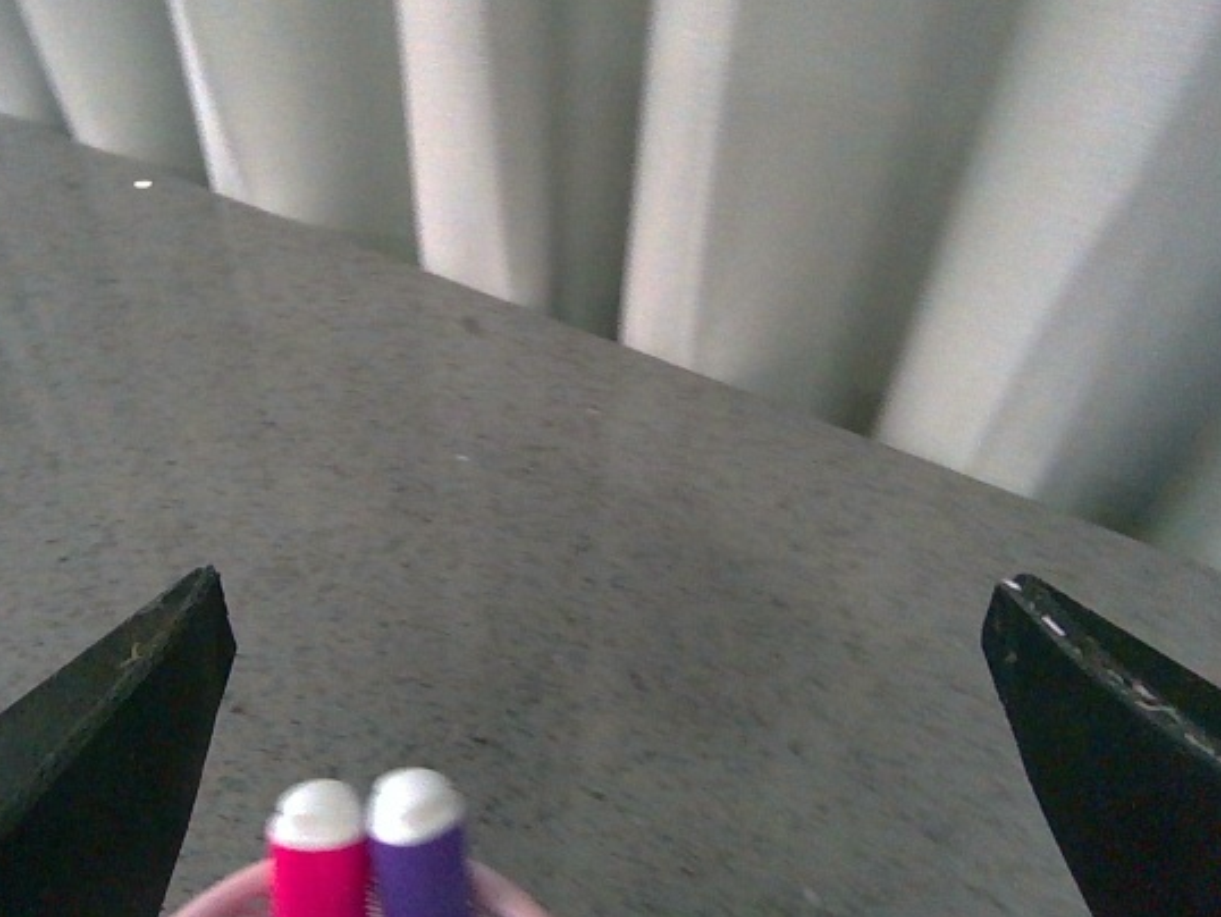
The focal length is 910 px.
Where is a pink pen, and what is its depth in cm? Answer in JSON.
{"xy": [318, 872], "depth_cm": 13.8}
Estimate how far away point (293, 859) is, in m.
0.139
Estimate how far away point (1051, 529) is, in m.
0.339
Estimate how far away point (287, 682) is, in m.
0.290
